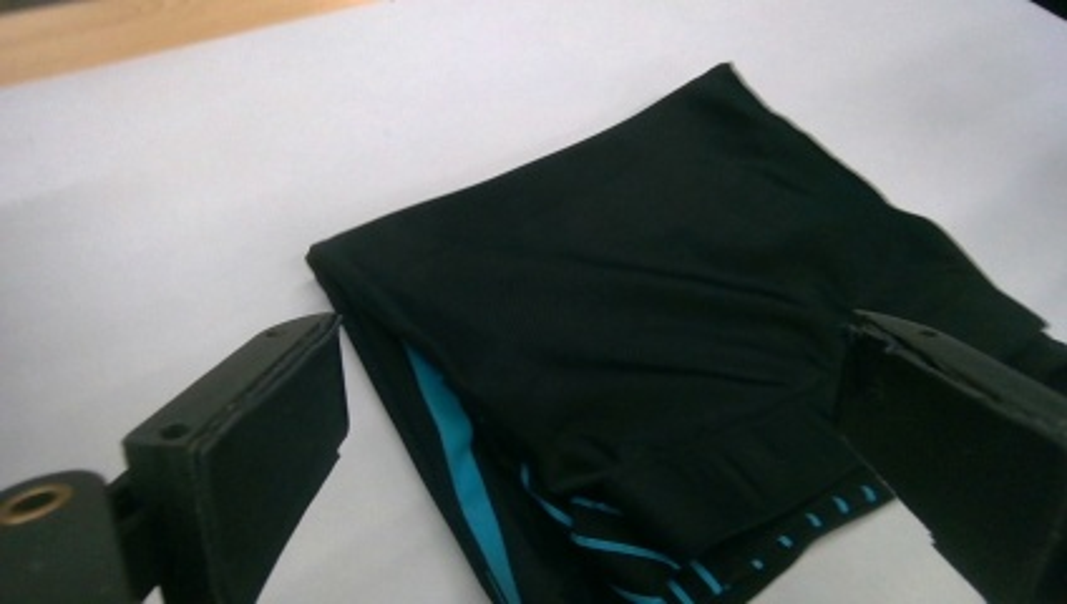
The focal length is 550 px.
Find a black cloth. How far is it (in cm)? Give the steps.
Position in the image: (625, 290)
Edge pixels: (593, 136), (806, 541)
Span in pixels = sqrt((806 - 593)^2 + (541 - 136)^2) = 458 px
Actual span: about 16.4 cm
Depth = focal length * actual span / span in pixels = 550 * 16.4 / 458 = 19.7 cm
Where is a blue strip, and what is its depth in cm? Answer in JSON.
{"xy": [441, 403], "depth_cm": 15.8}
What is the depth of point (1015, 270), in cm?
23.3
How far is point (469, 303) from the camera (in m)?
0.170
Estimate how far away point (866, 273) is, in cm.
18.5
